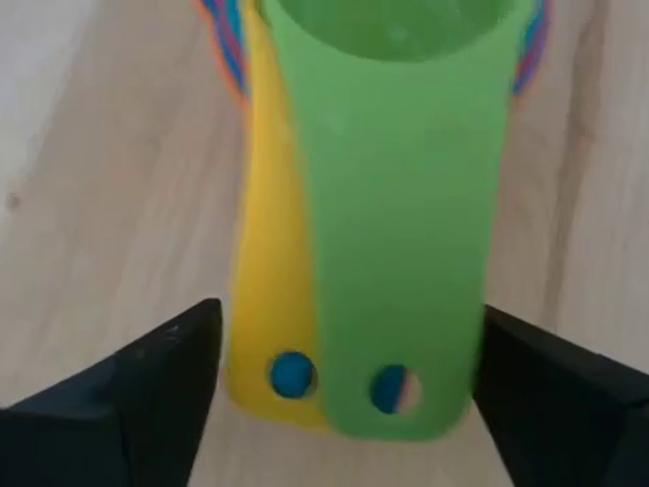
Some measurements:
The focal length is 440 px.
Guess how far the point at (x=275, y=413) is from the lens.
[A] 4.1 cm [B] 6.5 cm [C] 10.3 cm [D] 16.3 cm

C

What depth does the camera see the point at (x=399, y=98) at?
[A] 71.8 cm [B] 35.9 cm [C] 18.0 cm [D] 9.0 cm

D

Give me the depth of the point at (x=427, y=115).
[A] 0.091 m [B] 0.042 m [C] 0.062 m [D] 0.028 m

A

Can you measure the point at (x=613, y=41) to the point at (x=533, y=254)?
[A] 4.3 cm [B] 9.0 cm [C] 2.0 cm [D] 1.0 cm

B

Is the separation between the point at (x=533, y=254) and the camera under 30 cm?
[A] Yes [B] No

A

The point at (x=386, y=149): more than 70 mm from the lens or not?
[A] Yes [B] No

A

